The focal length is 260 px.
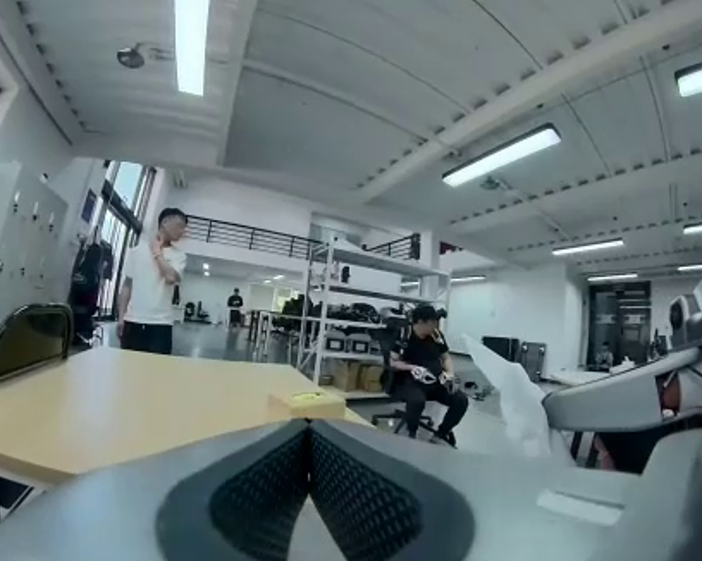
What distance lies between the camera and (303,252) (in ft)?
17.347

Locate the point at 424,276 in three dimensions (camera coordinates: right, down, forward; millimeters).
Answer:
(1123, -71, 3986)

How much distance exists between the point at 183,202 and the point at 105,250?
7.361 ft

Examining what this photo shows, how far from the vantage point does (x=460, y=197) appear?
351.2 centimetres

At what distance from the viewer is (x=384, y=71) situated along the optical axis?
164.5 centimetres

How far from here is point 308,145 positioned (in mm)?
2597

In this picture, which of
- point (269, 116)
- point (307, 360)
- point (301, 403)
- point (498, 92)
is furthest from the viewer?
point (307, 360)

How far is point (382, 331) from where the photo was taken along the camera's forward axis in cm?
255.1

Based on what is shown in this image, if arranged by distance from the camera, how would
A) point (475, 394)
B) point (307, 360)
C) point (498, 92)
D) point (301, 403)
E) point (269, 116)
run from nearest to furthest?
point (301, 403) → point (498, 92) → point (269, 116) → point (307, 360) → point (475, 394)

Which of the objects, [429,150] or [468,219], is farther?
[468,219]

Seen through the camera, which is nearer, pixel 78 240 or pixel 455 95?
pixel 455 95

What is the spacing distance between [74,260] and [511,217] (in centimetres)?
592.2

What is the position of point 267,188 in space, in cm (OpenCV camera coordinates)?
(-102.8, -118.3, 308.0)

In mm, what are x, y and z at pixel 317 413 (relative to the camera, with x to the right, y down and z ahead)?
(-71, 309, 551)

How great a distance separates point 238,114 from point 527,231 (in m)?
4.791

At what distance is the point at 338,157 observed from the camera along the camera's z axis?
9.231 feet

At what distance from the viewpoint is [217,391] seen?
2.375ft

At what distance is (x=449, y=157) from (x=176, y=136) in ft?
9.787

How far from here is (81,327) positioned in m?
2.028

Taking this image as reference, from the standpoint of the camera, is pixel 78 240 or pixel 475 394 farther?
pixel 475 394

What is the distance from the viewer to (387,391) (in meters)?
2.270

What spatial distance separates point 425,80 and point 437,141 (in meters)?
0.624

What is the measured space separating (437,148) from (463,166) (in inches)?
11.51
